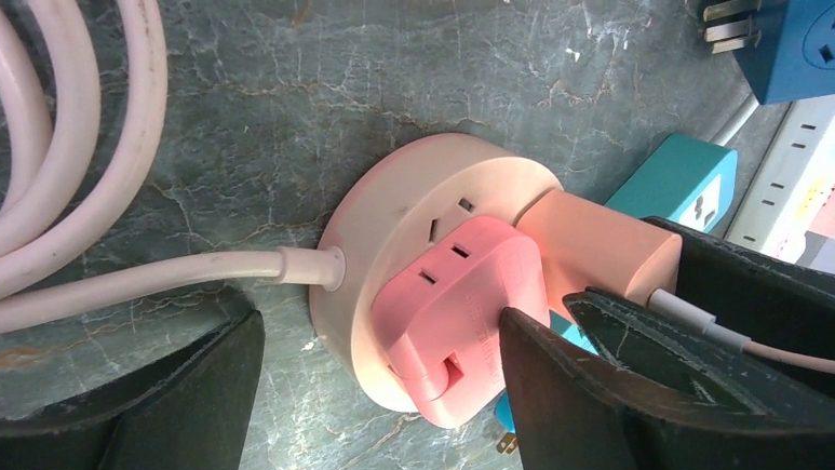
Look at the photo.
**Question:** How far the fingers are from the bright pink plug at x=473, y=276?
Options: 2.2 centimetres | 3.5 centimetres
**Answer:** 3.5 centimetres

